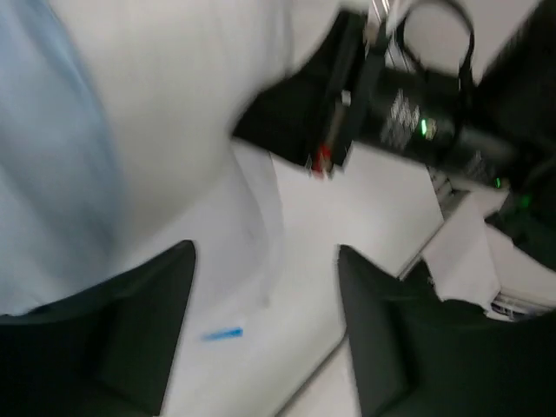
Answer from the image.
(1) Find the depth of the spot at [266, 173]. Use cm.
Solution: approximately 40.9 cm
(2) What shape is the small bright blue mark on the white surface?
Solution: A thin, short strip
(3) Report the depth value at the spot at [393, 188]. Use cm.
Solution: approximately 54.1 cm
(4) How far is the spot at [248, 404] from me, looking through this camera? Use cm.
Solution: approximately 42.4 cm
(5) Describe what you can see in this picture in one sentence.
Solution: A blurry view past two dark gripper fingers shows a white surface with pale white and light blue cloth-like material on it, and black robotic equipment with small green lights at the upper right.
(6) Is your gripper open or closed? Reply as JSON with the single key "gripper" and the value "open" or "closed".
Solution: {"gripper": "open"}
(7) The spot at [43, 156] or the spot at [192, 130], which one's closer?
Solution: the spot at [43, 156]
